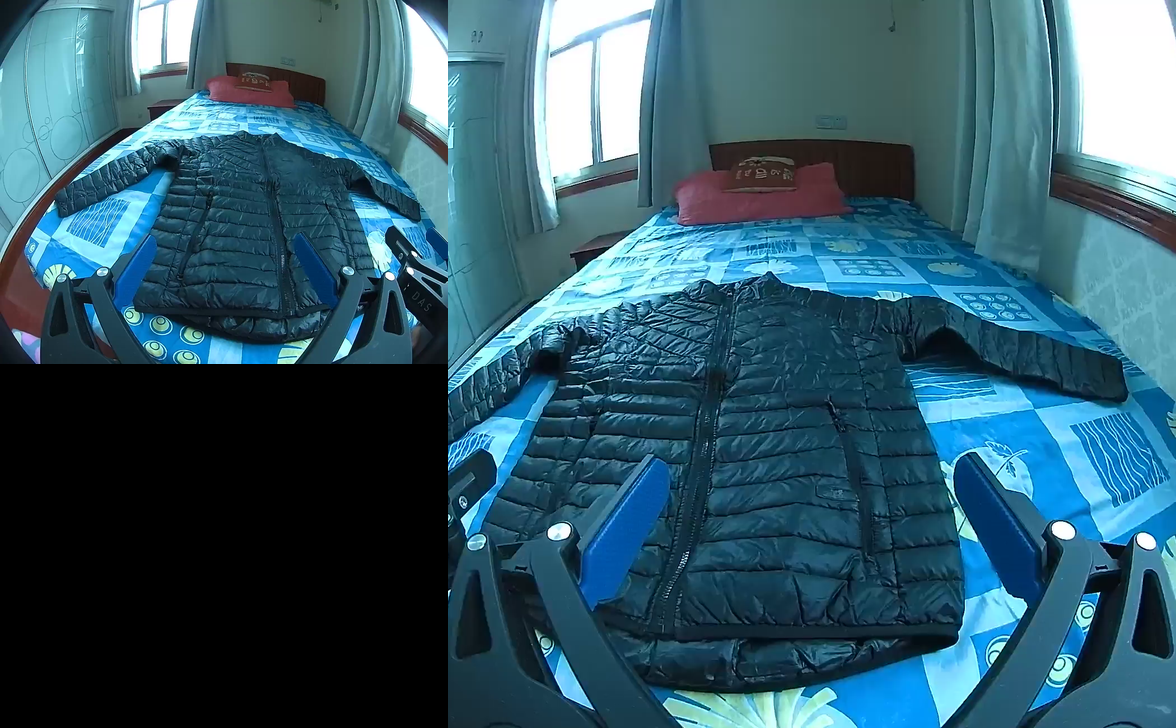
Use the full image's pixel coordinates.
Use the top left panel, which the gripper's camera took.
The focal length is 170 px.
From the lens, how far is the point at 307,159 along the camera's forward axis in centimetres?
57.3

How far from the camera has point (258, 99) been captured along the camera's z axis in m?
1.32

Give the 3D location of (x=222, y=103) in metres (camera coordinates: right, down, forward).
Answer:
(-0.027, -0.700, 1.295)

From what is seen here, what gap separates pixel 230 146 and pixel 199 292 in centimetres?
49.3

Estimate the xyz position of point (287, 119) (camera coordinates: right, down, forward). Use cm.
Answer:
(40.4, -44.5, 100.3)

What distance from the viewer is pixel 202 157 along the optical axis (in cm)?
52.4

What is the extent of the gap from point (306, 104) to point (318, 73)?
47.5cm

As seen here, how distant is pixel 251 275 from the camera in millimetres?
234

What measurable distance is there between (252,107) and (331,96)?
94.9cm

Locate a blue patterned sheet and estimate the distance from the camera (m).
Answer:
(98,221), 0.322 m

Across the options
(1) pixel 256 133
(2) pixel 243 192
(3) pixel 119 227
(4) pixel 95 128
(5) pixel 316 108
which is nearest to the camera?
(3) pixel 119 227

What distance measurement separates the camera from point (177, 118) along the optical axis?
0.93 meters

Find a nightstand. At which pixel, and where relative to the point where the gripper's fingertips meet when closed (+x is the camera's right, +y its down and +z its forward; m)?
(162, 108), offset (-0.679, -0.897, 1.484)

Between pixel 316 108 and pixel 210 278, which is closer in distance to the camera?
pixel 210 278

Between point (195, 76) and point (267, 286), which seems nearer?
point (267, 286)

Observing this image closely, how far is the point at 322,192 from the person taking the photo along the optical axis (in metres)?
0.42

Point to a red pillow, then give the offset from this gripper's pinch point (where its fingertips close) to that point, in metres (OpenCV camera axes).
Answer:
[247, 92], offset (0.187, -0.878, 1.210)

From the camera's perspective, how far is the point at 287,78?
1.49 metres

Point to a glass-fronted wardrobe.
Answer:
[56,112]

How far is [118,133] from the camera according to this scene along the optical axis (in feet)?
6.88

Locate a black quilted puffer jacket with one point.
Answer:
[238,213]

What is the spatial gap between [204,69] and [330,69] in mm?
1374
